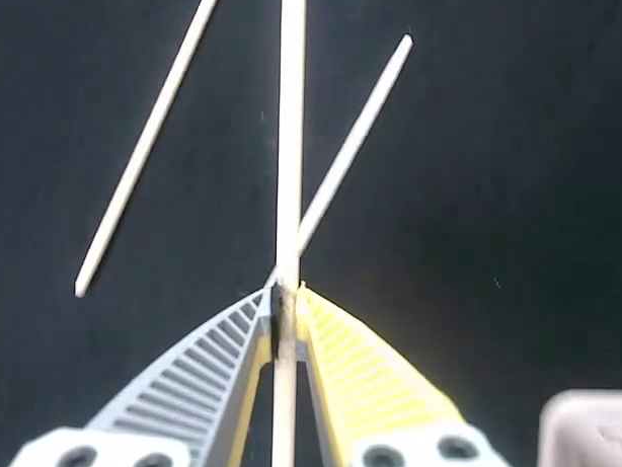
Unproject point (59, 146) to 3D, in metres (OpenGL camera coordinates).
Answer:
(-0.132, 0.046, -0.240)

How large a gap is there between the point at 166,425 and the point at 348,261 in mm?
171

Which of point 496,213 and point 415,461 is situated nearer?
point 415,461

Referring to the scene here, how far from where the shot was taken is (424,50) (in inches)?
9.38

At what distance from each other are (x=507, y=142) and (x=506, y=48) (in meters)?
0.048

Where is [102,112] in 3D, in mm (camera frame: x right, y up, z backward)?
(-109, 63, -239)

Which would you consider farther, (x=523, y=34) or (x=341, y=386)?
(x=523, y=34)

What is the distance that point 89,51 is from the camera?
0.236 meters

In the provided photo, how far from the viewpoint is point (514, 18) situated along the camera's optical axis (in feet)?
0.778

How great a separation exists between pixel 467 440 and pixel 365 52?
0.205m

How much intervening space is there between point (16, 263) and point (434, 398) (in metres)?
0.239

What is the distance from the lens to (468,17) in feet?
0.777

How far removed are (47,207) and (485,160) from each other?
0.764 feet

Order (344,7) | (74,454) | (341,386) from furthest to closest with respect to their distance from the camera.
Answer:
(344,7)
(341,386)
(74,454)

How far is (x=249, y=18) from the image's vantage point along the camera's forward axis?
0.775 feet

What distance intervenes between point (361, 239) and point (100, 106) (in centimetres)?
15.3

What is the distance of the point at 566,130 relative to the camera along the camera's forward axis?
0.794 ft

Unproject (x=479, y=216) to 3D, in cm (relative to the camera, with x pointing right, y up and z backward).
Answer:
(8.9, 0.9, -24.5)

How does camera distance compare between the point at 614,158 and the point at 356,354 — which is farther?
the point at 614,158

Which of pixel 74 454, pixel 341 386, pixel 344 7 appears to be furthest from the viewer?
pixel 344 7

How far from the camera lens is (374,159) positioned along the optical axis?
243 millimetres

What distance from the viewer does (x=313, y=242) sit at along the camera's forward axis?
0.246 meters

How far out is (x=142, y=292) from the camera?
0.809 feet
